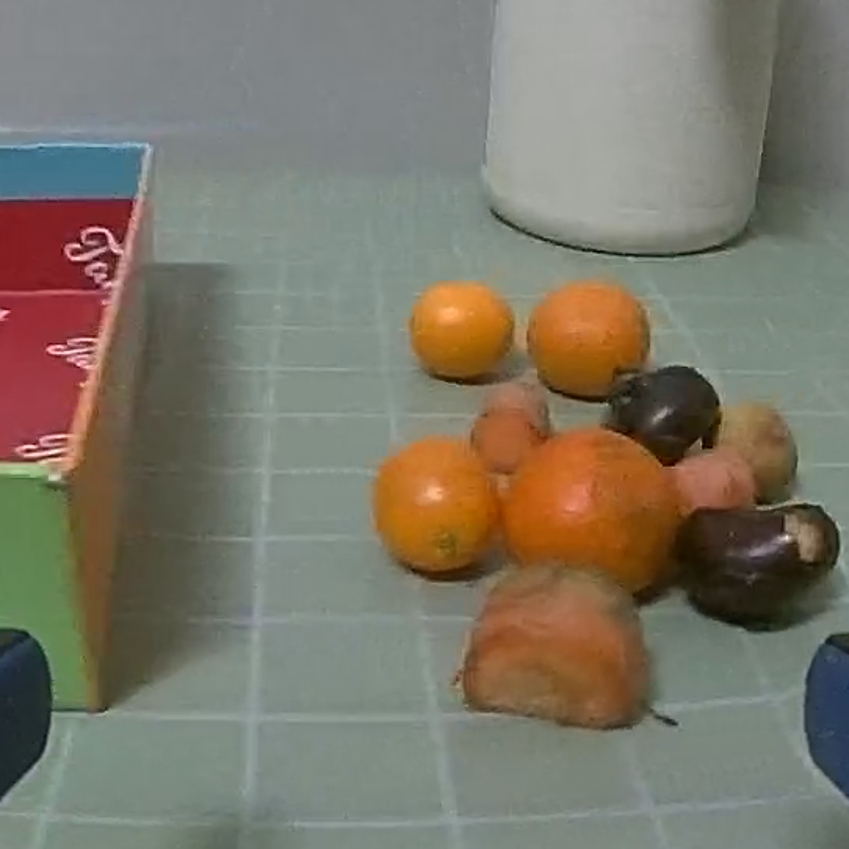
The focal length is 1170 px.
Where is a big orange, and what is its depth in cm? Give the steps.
Pixel: (588, 502)
Edge pixels: (511, 481), (678, 526)
Size in pixels = √((678 - 511)² + (526 - 481)²) = 173 px
True size ≈ 4.0 cm
Depth = focal length × true size / size in pixels = 1170 × 4.0 / 173 = 27.1 cm
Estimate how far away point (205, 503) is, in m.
0.30
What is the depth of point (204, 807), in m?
0.20
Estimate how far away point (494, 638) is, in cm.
22.4
